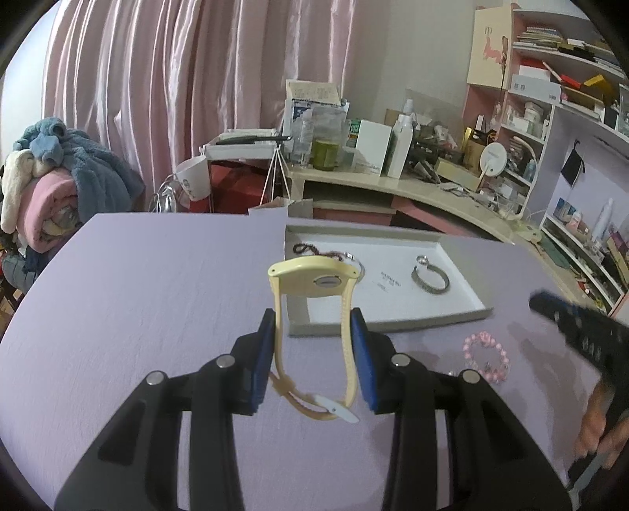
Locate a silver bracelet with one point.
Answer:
[431, 277]

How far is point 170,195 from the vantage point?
71.8 centimetres

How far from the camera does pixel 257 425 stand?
16.8 centimetres

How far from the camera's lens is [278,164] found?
649 millimetres

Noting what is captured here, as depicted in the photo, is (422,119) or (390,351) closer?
(390,351)

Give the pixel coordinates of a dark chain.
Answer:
(305, 249)

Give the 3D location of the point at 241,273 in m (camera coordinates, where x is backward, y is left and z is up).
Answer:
(-0.318, 0.098, -0.022)

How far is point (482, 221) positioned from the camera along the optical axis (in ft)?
2.19

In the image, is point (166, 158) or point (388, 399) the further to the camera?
point (166, 158)

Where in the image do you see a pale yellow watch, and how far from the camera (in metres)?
(320, 277), 0.125 metres

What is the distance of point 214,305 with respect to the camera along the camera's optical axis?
0.27 m

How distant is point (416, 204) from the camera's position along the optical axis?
0.78 meters

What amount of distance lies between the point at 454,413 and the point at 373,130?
2.748 feet

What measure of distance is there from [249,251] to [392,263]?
8.94 inches

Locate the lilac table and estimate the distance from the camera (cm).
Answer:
(138,283), 26.9 cm

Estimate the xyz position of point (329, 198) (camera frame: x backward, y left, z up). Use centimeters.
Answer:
(-78.8, -5.2, 19.5)

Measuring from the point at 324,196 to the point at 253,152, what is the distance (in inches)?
11.11

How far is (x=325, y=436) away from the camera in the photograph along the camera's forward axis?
16.7 cm

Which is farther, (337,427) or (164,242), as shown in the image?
(164,242)

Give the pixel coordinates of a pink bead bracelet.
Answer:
(486, 356)

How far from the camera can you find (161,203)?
710 millimetres

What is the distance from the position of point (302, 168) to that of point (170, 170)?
26.03 inches

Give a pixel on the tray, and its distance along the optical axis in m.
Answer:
(464, 315), 0.271 m
